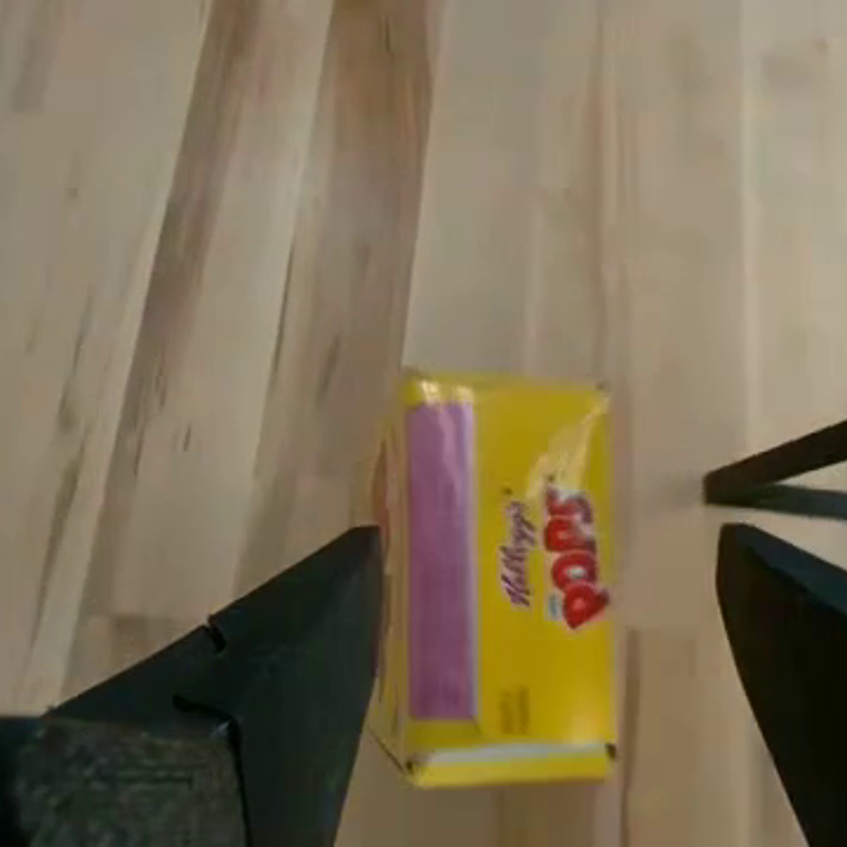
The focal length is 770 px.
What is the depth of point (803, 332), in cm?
31.3
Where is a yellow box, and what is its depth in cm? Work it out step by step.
Location: (490, 709)
Edge pixels: (492, 377), (492, 782)
Size in the image = 782 - 377 = 405 px
Physical size ≈ 7.1 cm
Depth = focal length * physical size / size in the image = 770 * 7.1 / 405 = 13.5 cm
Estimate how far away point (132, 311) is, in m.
0.257
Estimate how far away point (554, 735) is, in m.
0.128
